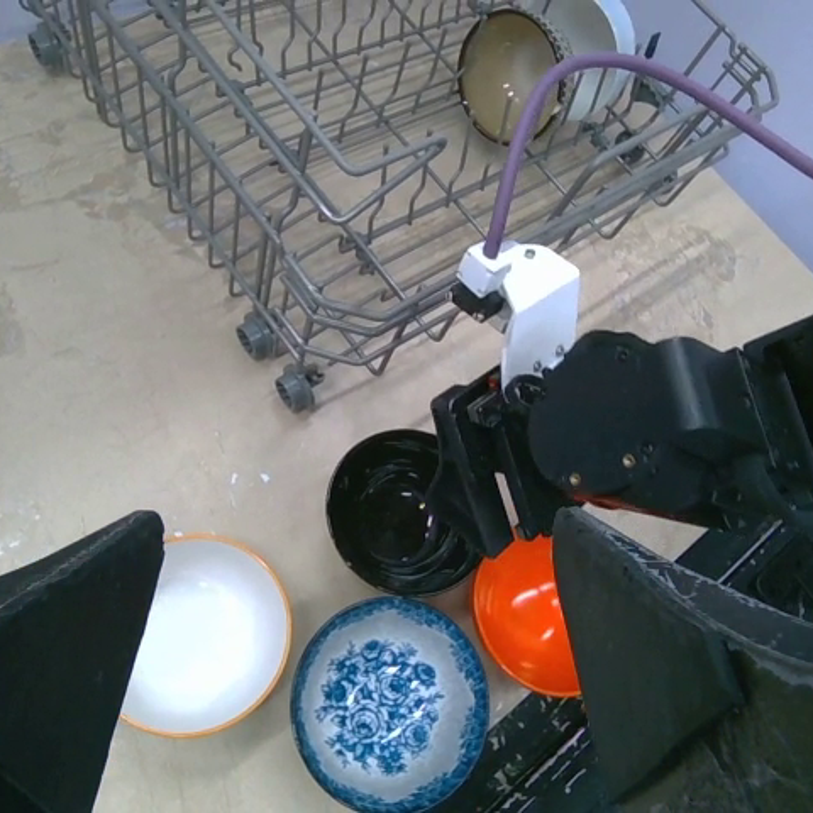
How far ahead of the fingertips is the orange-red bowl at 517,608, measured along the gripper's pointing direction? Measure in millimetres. 123 mm
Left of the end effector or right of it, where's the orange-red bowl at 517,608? Right
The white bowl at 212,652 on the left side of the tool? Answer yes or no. Yes
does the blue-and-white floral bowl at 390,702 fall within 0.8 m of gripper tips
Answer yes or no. Yes
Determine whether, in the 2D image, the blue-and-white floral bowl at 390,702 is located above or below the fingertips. Below
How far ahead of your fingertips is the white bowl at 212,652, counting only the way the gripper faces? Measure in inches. 3.3 in
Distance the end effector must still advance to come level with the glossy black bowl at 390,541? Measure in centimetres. 16.6 cm
